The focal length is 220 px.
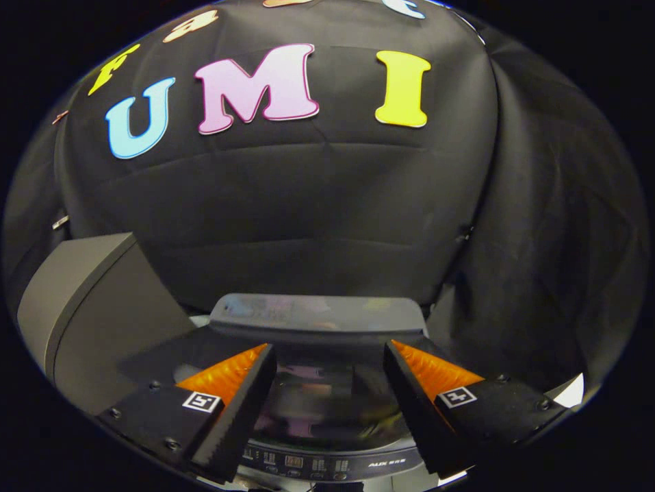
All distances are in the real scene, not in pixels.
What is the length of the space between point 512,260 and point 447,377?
720 mm

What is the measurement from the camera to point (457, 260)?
0.855 metres

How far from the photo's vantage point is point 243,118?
1.695 feet

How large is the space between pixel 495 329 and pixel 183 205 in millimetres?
1270

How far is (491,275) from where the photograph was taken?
645mm

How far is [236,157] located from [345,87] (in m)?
0.417

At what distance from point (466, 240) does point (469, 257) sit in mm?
92

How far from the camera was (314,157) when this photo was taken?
24.35 inches

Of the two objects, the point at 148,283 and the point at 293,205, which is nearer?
the point at 148,283

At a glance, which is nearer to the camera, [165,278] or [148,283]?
[148,283]

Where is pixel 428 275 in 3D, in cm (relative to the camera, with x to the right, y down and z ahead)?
(45.6, 14.9, 92.0)

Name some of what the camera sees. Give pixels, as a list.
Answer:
- washing machine [324, 410]

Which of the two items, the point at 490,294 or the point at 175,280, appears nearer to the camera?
the point at 490,294

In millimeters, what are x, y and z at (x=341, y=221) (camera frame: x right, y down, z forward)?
(49, -96, 754)

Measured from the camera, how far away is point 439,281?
95.0cm

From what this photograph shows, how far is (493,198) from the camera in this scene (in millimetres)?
610

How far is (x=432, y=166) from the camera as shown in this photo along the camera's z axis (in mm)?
630

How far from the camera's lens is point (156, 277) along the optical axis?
0.936 ft
